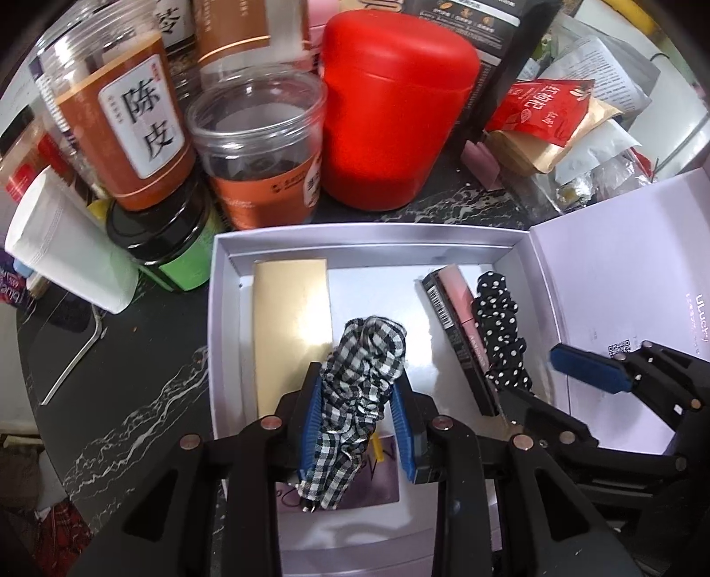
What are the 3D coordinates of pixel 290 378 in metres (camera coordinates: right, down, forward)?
(-0.033, 0.041, 0.136)

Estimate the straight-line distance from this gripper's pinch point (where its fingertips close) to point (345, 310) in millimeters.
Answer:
66

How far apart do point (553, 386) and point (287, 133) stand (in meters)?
0.23

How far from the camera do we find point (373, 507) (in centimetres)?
15.0

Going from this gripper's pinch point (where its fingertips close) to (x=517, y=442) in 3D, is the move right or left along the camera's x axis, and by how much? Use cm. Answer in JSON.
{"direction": "right", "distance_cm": 4.9}

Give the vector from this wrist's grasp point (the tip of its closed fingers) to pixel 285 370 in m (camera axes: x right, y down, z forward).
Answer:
(-0.036, 0.002, 0.007)

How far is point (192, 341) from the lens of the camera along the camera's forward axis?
17.3 centimetres

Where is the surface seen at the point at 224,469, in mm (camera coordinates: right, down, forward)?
(-39, 50, 63)

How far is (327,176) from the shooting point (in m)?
0.20

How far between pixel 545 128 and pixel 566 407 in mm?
232

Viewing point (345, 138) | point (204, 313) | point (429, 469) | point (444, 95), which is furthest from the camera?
point (204, 313)

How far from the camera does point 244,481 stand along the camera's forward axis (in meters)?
0.05

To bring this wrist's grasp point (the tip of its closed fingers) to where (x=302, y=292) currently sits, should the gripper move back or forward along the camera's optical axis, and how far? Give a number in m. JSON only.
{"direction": "forward", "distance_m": 0.021}

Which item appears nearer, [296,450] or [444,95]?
[296,450]

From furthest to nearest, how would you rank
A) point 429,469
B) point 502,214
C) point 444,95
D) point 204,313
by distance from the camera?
point 502,214 → point 204,313 → point 444,95 → point 429,469

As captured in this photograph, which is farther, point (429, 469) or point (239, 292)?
point (239, 292)

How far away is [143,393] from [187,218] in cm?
13.7

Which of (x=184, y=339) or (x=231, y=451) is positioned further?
(x=184, y=339)

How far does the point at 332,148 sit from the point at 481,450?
7.36 inches

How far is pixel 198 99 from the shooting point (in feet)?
0.31

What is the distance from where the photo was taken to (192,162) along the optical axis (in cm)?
12.1

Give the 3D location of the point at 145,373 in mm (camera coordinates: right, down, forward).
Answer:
(-159, 56, 158)

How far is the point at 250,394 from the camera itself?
0.16 metres

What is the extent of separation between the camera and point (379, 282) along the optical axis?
0.657 feet

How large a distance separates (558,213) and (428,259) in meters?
0.15

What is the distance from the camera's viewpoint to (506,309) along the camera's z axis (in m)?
0.15

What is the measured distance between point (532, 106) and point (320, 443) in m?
0.32
